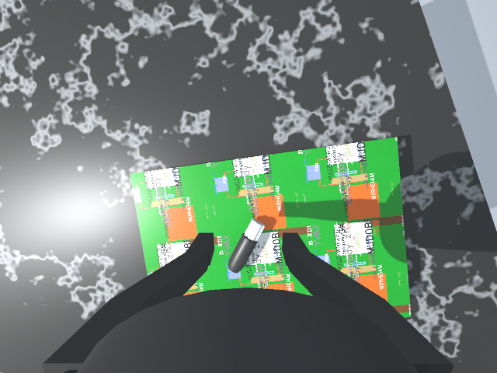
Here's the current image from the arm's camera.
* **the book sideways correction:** 3 cm right
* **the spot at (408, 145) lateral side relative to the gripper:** Right
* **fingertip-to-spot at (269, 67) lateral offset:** 2 cm right
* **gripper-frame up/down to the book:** 1 cm up
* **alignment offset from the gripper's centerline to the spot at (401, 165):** 15 cm right; 3 cm up
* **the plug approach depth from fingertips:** 3 cm
